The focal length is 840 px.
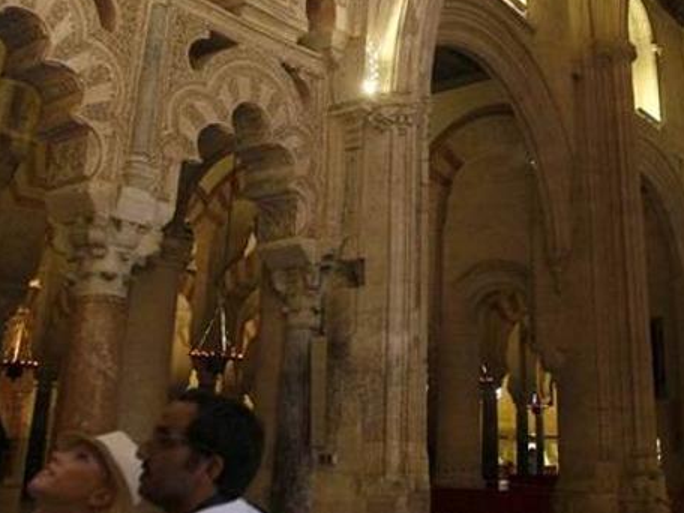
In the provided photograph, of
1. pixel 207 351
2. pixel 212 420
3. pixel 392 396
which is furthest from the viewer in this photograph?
pixel 207 351

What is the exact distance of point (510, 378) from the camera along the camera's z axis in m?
18.9

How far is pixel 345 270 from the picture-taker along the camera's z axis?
6754 millimetres

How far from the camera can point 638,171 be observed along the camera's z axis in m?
11.8

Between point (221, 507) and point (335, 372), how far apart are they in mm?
5068

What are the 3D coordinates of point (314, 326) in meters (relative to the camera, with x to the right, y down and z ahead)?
(-0.20, 0.54, 6.64)

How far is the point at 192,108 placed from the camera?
5.95 metres

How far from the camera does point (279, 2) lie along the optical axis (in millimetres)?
6606

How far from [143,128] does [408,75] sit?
2.51 meters

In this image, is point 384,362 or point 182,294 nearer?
point 384,362

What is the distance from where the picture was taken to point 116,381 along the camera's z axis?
5.53 m

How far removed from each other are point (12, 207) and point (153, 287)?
1.75 metres

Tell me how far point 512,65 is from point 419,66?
169 inches

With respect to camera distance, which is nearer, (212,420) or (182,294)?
(212,420)

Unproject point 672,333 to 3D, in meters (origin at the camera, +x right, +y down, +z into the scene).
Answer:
(6.03, 1.42, 14.84)

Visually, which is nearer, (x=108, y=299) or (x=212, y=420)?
(x=212, y=420)

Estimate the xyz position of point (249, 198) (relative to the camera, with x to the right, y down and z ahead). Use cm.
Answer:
(-73, -47, 688)

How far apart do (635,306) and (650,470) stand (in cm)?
210

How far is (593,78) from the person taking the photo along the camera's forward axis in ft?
39.3

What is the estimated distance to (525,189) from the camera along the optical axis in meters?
14.0

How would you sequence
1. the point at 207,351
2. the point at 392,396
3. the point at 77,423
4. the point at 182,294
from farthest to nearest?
the point at 182,294 > the point at 207,351 > the point at 392,396 > the point at 77,423

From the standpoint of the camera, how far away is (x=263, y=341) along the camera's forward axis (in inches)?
317

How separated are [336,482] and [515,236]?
27.6 ft
